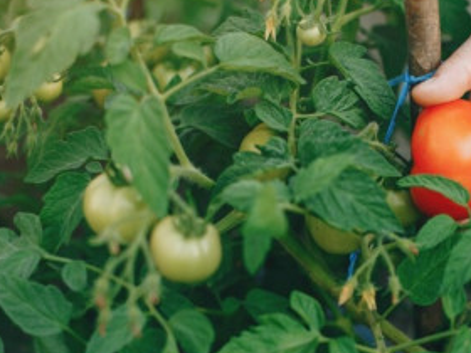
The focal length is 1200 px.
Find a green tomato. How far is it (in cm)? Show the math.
Position in the image: (185, 252)
Opposite edges: (150, 241), (219, 263)
Apparent size = sqrt((219 - 150)^2 + (263 - 241)^2) = 72 px
Physical size ≈ 3.8 cm
Depth = focal length * physical size / apparent size = 1200 * 3.8 / 72 = 63.3 cm
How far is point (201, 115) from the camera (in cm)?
76.8
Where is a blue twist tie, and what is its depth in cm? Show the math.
Position in the image: (402, 96)
Opposite edges: (384, 142), (407, 68)
Apparent size = sqrt((407 - 384)^2 + (142 - 68)^2) = 77 px
Physical size ≈ 5.3 cm
Depth = focal length * physical size / apparent size = 1200 * 5.3 / 77 = 82.6 cm
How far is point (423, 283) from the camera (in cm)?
70.7
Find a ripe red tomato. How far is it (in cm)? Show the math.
Position in the image: (458, 155)
Opposite edges: (458, 100), (458, 219)
Apparent size = 219 - 100 = 119 px
Physical size ≈ 7.6 cm
Depth = focal length * physical size / apparent size = 1200 * 7.6 / 119 = 76.6 cm
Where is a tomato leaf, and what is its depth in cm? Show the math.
Position in the image: (142, 145)
Opposite edges: (127, 94), (162, 216)
Apparent size = sqrt((162 - 127)^2 + (216 - 94)^2) = 127 px
Physical size ≈ 6.4 cm
Depth = focal length * physical size / apparent size = 1200 * 6.4 / 127 = 60.5 cm
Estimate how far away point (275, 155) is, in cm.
68.7
